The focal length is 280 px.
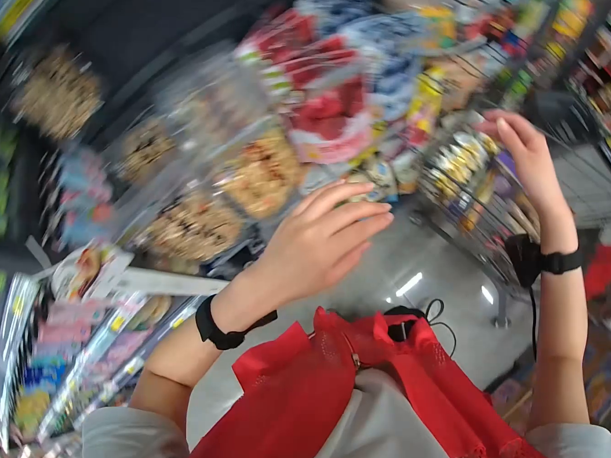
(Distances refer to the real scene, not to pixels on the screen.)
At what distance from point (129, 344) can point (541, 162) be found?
2.932ft

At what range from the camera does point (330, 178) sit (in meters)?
0.66

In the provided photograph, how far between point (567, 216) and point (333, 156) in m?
0.46

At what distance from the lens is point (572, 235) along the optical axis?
0.21m

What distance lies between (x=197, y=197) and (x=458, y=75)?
837 mm

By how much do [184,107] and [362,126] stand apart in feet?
1.20

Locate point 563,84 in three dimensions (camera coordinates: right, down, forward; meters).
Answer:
(1.892, -1.195, 1.234)

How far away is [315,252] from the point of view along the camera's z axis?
23.7 centimetres

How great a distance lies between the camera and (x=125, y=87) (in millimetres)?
435

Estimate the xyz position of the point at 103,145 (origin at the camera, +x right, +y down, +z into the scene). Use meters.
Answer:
(-0.446, -0.185, 0.472)

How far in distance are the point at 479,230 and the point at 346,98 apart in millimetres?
664

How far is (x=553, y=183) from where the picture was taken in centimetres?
21.4

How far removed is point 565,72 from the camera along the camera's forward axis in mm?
1132

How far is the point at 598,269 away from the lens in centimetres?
49.5

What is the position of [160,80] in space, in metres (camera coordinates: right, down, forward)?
(-0.301, -0.297, 0.450)

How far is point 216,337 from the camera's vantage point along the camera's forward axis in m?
0.27

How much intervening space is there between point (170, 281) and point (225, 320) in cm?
26.8

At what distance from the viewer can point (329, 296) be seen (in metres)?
1.32
